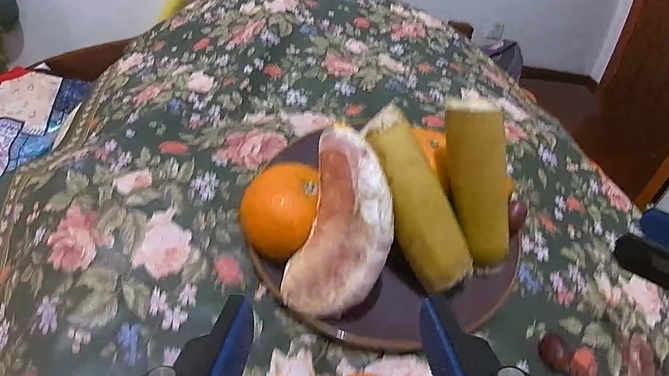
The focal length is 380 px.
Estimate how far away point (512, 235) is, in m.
0.251
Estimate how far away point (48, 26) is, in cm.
104.5
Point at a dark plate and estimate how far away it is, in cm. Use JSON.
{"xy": [383, 322], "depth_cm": 21.2}
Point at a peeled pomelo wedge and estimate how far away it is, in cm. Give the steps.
Pixel: (332, 273)
Edge pixels: (322, 316), (368, 144)
Size in the image = √((368 - 322)² + (316 - 144)²) = 178 px
Real size ≈ 9.4 cm
Distance = focal length × real size / size in the image = 380 × 9.4 / 178 = 20.1 cm
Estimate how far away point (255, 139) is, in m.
0.325
